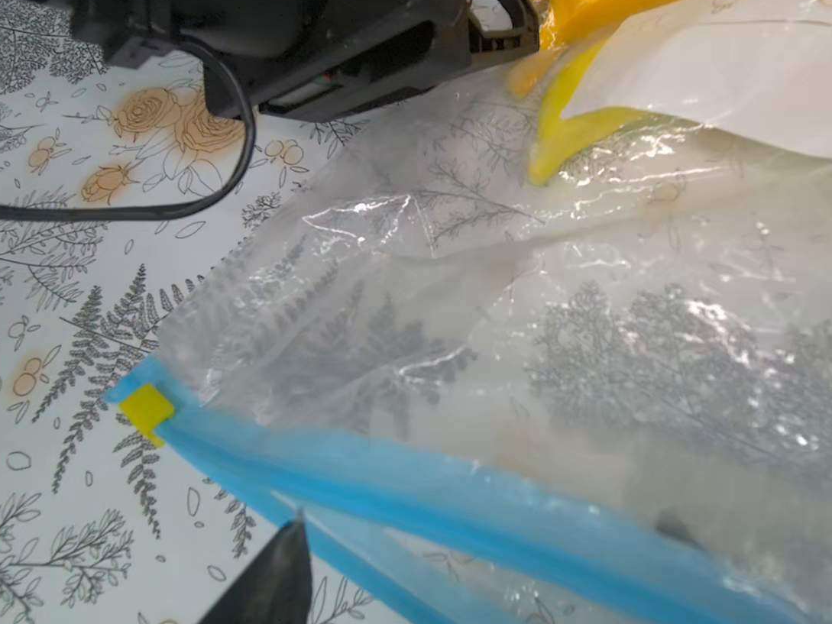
(1) Which way should the camera pan to push the blue zip strip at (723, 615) further from the centre of the view, right or left?
Solution: left
(2) Should the operator aim the camera further left or right to frame the blue zip strip in the middle?
Solution: right
